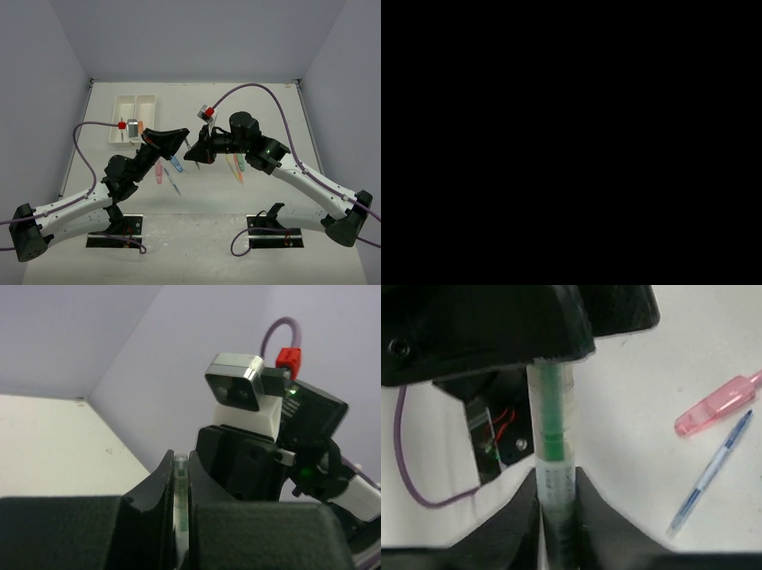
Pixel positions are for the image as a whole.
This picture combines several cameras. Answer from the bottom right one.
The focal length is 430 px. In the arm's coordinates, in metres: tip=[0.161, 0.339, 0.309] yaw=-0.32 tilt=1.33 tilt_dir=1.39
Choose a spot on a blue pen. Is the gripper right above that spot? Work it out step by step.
Blue pen: pixel (710, 471)
Where the gripper would land: (716, 548)
Offset right in the picture ~ 0.005 m
Offset up in the picture ~ 0.069 m
Picture right, in the arm's axes = (cos(yaw), sin(yaw)) = (cos(-0.32), sin(-0.32)) = (0.949, -0.315)
Picture up, in the arm's axes = (-sin(yaw), cos(yaw)) = (0.315, 0.949)
Move = offset right * picture right + offset up * picture up = 0.005 * (0.949, -0.315) + 0.069 * (0.315, 0.949) = (0.026, 0.064) m
Goal = tip + move = (0.161, 0.339) + (0.026, 0.064) = (0.187, 0.403) m
Distance to move = sqrt(0.026**2 + 0.064**2) = 0.069 m
Lined up (within 0.02 m)? 0.069 >= 0.02, so no
